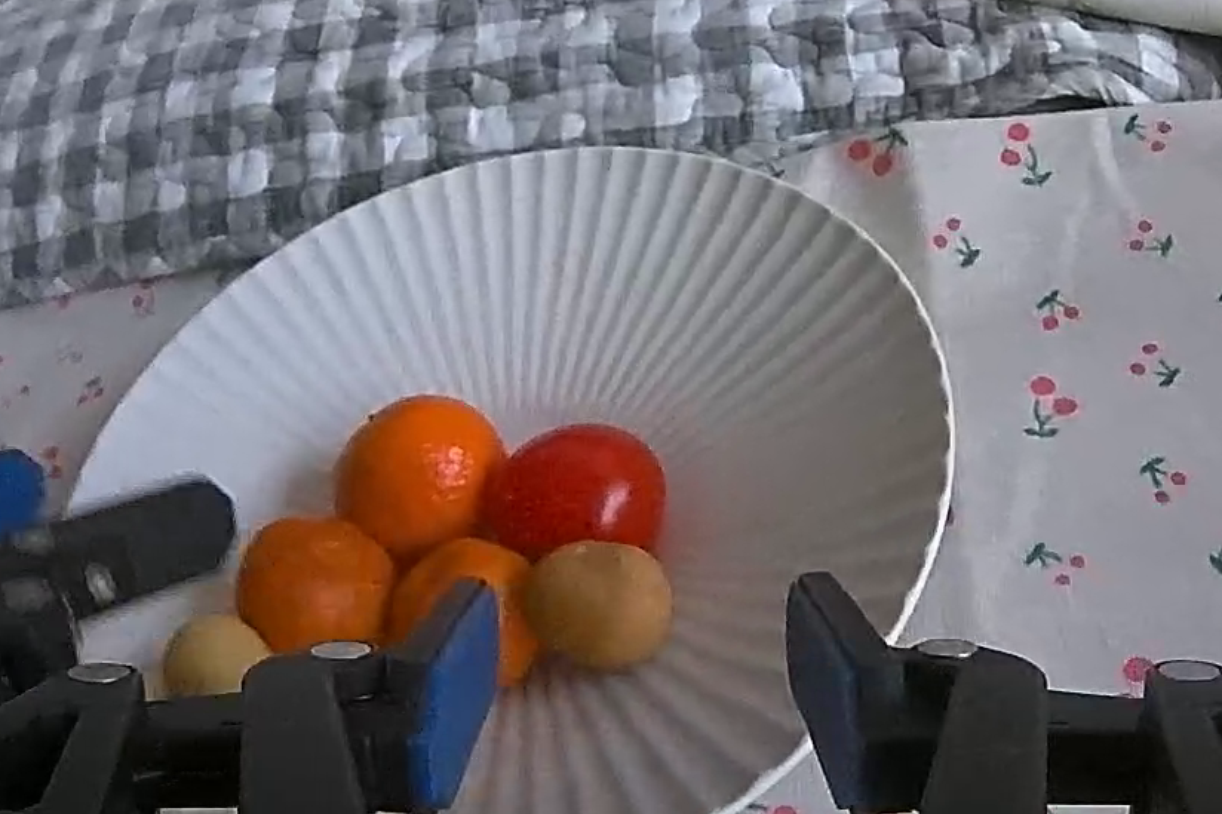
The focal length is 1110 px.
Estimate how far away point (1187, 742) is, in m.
0.074
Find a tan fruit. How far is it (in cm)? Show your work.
Position in the image: (598, 605)
Endpoints: (522, 607), (674, 607)
Size in the image = 674 - 522 = 152 px
Physical size: about 3.0 cm
Depth = focal length * physical size / size in the image = 1110 * 3.0 / 152 = 21.9 cm
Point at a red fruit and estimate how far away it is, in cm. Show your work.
Position in the image: (577, 488)
Endpoints: (483, 497), (667, 485)
Size in the image = sqrt((667 - 483)^2 + (497 - 485)^2) = 184 px
Physical size: about 4.1 cm
Depth = focal length * physical size / size in the image = 1110 * 4.1 / 184 = 24.7 cm
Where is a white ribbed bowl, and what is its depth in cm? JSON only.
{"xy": [642, 199], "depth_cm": 29.7}
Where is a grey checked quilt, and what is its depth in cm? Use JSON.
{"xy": [272, 83], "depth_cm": 37.8}
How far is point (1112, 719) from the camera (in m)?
0.086
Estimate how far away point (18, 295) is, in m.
0.392
